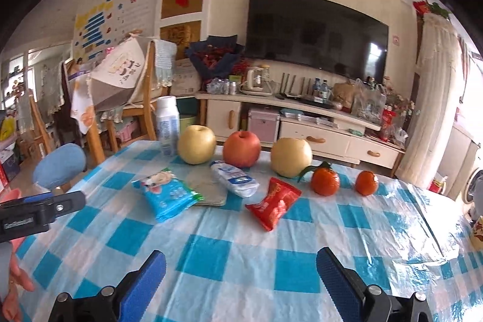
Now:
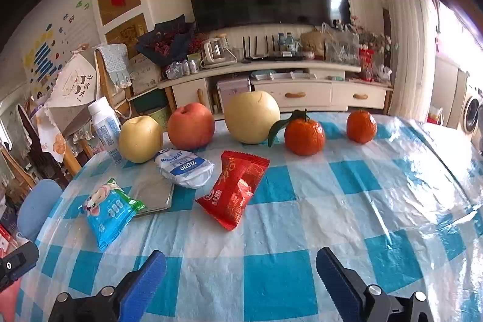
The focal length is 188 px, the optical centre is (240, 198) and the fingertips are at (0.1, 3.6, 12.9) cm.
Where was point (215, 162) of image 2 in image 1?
[260, 183]
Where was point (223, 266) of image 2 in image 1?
[261, 252]
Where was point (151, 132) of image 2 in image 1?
[210, 142]
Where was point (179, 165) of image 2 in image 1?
[235, 177]
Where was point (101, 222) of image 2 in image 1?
[162, 200]
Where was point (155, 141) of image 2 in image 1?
[211, 151]
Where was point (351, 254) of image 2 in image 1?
[344, 262]
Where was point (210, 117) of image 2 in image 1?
[259, 147]
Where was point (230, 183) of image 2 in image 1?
[274, 200]
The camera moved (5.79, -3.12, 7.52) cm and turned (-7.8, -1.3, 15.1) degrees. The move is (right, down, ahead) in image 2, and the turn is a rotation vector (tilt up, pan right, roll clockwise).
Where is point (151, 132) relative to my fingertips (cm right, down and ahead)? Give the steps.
Match in image 1: (210, 142)
Lens distortion: too large to triangulate
Depth ≈ 25.7 cm
Right of the camera ≈ -14.0 cm
Down from the camera ≈ -10.4 cm
From the fingertips = (right, down, depth) − fingertips = (-14.0, -10.4, 25.7) − (0.1, 3.6, 12.9) = (-14.1, -14.0, 12.8) cm
If I closed now, would that point be between the fingertips? no
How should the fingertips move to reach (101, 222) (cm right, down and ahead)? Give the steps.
Match in image 1: (162, 200)
Lens distortion: too large to triangulate
Depth ≈ 17.1 cm
Right of the camera ≈ -16.0 cm
Down from the camera ≈ 2.7 cm
From the fingertips = (right, down, depth) − fingertips = (-16.0, 2.7, 17.1) − (0.1, 3.6, 12.9) = (-16.1, -0.9, 4.2) cm
If I closed now, would that point be between the fingertips? no
